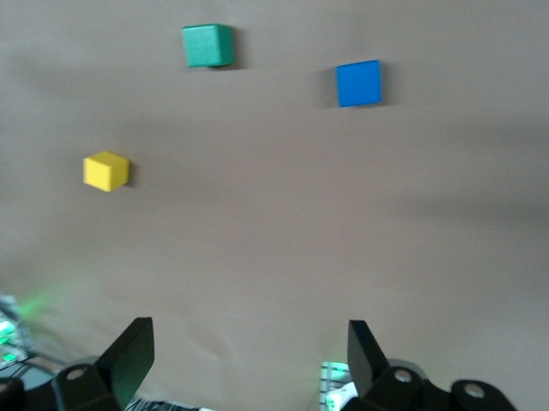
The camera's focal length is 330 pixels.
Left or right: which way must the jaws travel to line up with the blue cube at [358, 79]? right
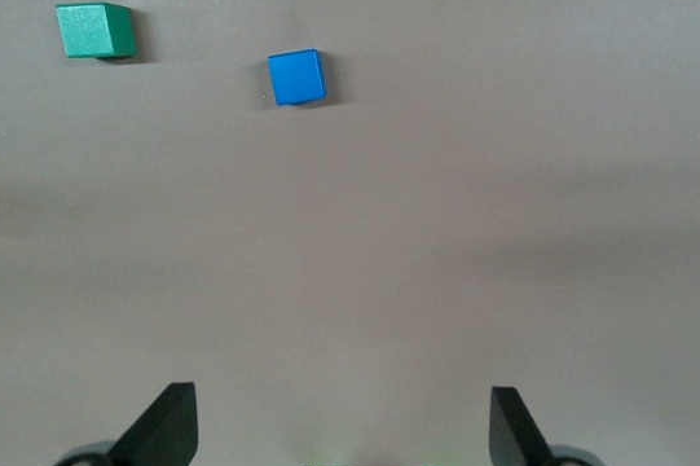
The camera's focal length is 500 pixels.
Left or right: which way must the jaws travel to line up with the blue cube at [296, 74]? left
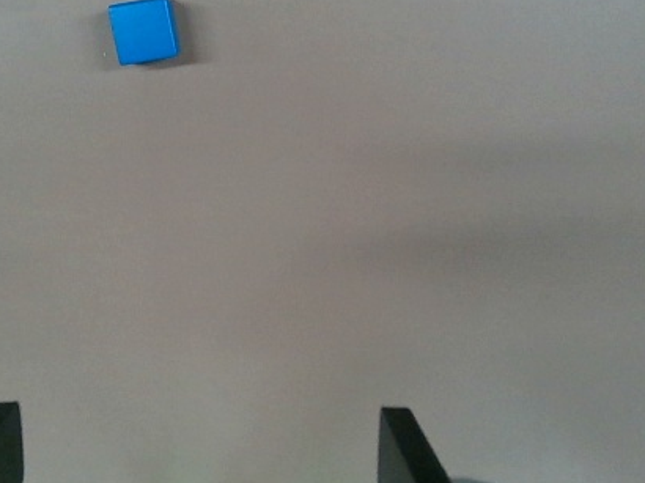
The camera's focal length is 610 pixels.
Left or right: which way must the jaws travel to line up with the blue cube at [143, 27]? left
